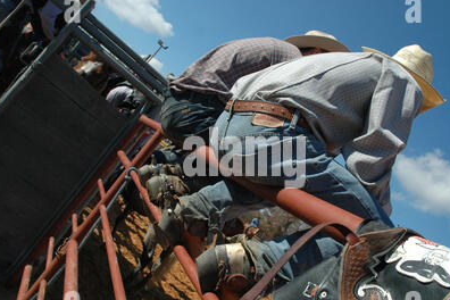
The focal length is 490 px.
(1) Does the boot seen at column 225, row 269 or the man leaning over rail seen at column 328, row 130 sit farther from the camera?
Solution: the man leaning over rail
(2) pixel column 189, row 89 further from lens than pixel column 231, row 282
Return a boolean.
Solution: true
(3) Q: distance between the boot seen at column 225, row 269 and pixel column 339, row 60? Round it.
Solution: approx. 0.9 meters
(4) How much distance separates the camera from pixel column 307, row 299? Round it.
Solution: approx. 1.3 meters
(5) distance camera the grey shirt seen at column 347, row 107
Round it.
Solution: approx. 1.8 meters
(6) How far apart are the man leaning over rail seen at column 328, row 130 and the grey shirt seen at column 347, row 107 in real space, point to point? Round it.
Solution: approx. 0.1 meters
